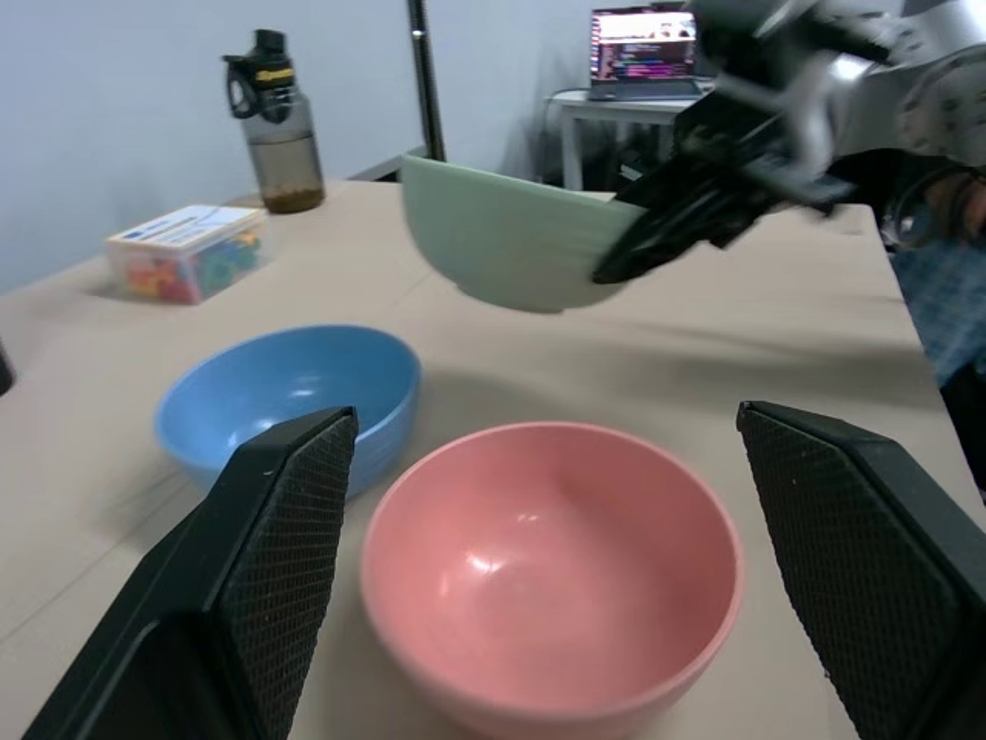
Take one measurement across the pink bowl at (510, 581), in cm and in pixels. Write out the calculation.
Real size ≈ 12.9 cm
Edges: (362, 581), (741, 581)
Size in pixels = 741 - 362 = 379 px
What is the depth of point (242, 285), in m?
0.59
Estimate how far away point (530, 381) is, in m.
0.39
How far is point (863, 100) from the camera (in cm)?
29.9
